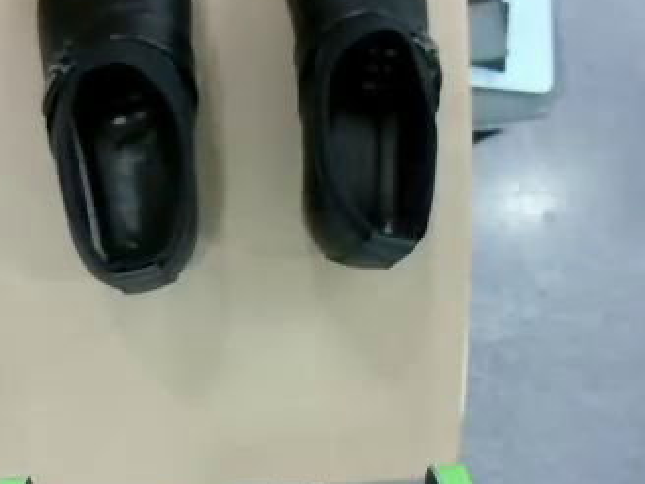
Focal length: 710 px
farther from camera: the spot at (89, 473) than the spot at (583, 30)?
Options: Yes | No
No

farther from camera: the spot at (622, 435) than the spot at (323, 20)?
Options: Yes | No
Yes

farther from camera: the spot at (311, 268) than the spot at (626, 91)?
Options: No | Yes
No

